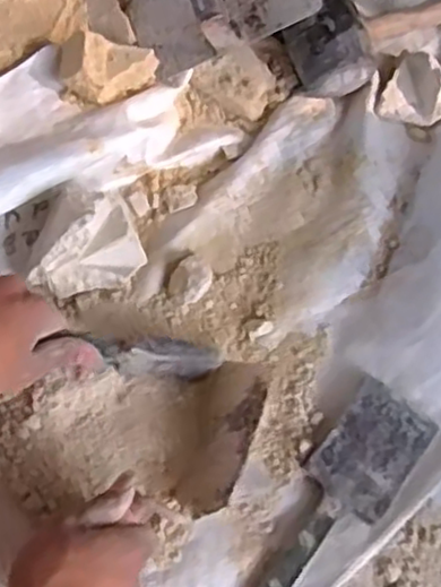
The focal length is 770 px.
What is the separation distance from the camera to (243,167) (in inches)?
26.23

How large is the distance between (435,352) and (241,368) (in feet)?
0.508

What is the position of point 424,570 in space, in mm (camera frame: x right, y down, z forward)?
(142, 193, 611)

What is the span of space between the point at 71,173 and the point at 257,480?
27.5cm

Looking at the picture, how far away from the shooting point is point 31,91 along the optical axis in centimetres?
63.0

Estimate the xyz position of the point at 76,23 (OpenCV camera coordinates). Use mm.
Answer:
(-130, -245, 663)

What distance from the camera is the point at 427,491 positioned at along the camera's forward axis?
0.617m

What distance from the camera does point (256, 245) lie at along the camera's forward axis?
0.672 metres

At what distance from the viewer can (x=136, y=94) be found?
0.647 meters

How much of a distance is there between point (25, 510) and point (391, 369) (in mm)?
302

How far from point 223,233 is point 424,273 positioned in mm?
166

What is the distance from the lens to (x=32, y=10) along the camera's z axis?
2.165 feet

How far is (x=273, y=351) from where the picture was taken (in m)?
0.650

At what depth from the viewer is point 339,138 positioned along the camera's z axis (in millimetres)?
700

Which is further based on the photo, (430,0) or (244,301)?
(430,0)

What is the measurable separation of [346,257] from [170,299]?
0.503ft

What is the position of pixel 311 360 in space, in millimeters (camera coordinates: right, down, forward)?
(71, 51, 651)

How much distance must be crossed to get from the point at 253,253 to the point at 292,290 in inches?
1.75

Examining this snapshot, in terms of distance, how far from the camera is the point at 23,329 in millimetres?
535
